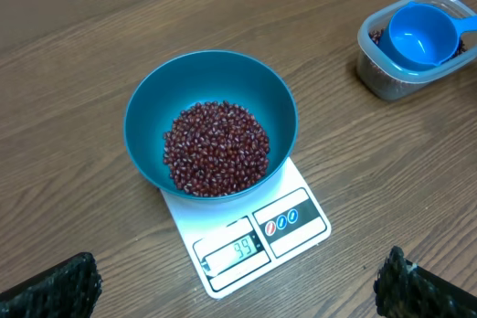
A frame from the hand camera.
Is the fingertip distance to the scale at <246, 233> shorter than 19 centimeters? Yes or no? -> no
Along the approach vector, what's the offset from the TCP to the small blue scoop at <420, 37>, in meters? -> Roughly 0.360 meters.
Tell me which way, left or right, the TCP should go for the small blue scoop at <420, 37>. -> Going by the photo, right.
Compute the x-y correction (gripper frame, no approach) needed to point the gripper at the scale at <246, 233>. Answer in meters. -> Go 0.003 meters right and 0.139 meters down.
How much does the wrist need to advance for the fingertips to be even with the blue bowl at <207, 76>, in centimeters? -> About 28.5 centimeters, forward only.
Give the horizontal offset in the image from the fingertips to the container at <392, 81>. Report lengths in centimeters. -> 18.9 centimeters right, roughly.
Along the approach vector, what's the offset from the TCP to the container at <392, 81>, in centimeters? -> About 31.5 centimeters, forward only.
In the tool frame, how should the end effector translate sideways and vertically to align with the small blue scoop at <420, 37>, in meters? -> Move 0.237 meters right and 0.052 meters up.
